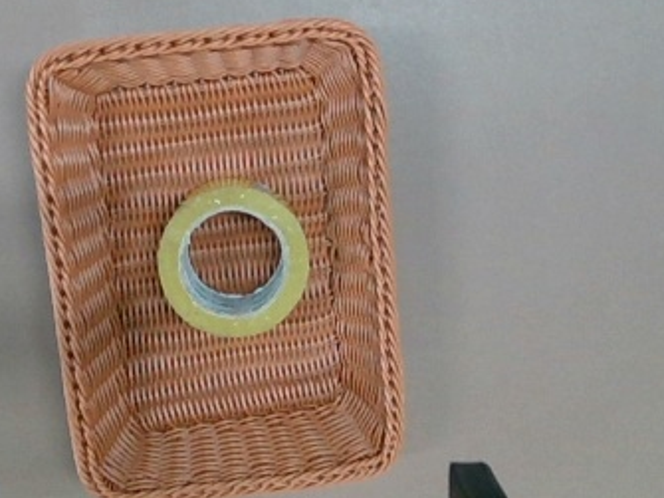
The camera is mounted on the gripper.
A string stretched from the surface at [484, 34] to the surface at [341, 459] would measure 13 in.
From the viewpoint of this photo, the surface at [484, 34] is 23 in away.
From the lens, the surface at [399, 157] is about 23 in away.
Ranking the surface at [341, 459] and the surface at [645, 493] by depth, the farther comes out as the surface at [645, 493].
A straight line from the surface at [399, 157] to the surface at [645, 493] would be 14 in long.
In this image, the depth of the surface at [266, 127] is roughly 22 in.
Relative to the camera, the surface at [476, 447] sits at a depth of 26 in.
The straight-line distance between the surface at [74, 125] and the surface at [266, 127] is 6 in.
